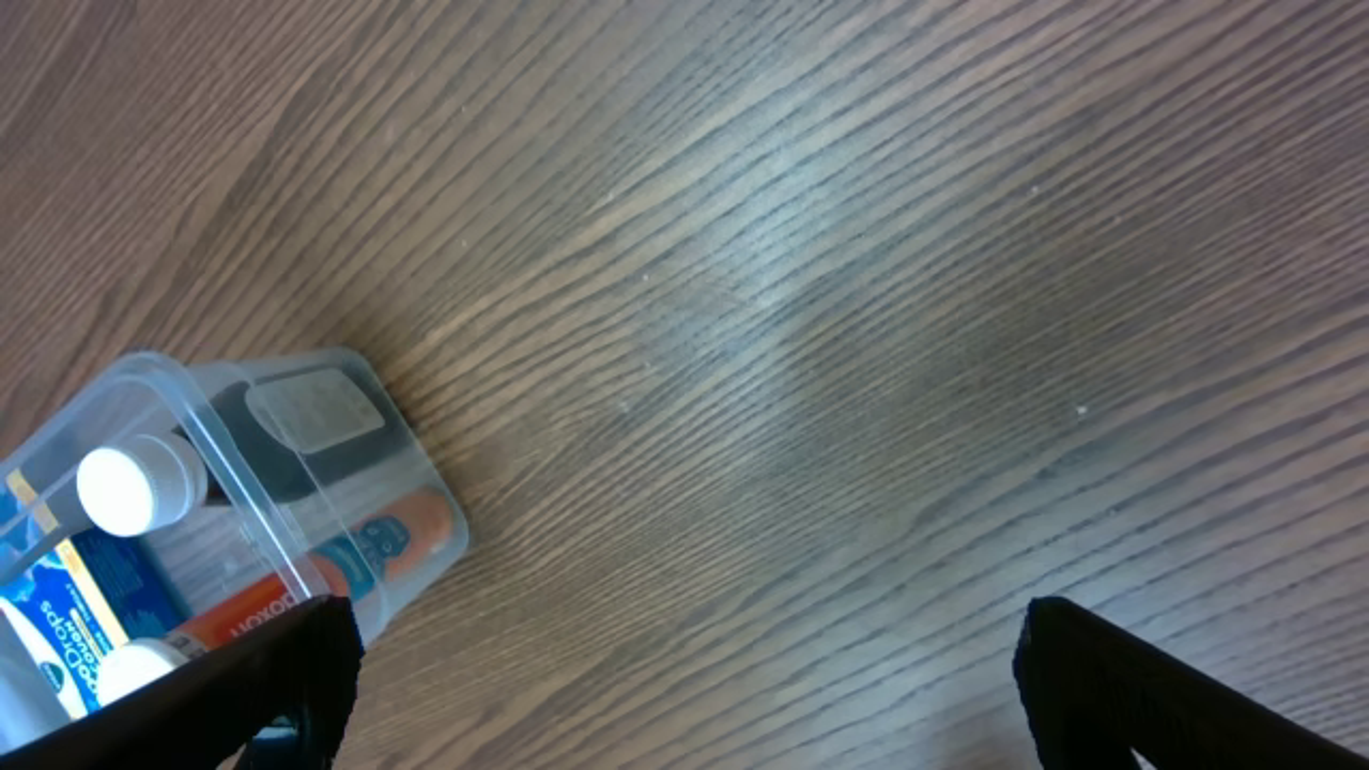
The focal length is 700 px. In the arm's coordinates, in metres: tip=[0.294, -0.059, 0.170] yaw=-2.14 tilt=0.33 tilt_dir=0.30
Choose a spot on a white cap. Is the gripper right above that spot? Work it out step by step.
White cap: pixel (140, 478)
Spot straight below the gripper: (799, 375)
Offset right in the image ~ -0.188 m
Offset up in the image ~ -0.020 m
Image right, in the arm's axes = (cos(yaw), sin(yaw)) = (cos(-2.14), sin(-2.14)) = (-0.539, -0.842)
Image up, in the arm's axes = (-sin(yaw), cos(yaw)) = (0.842, -0.539)
Move = offset right * image right + offset up * image up = -0.188 * (-0.539, -0.842) + (-0.020) * (0.842, -0.539) = (0.084, 0.169) m
Goal = tip + move = (0.294, -0.059) + (0.084, 0.169) = (0.378, 0.110) m
Distance to move = sqrt(0.084**2 + 0.169**2) = 0.189 m
Lined up (within 0.02 m)? 0.189 >= 0.02, so no
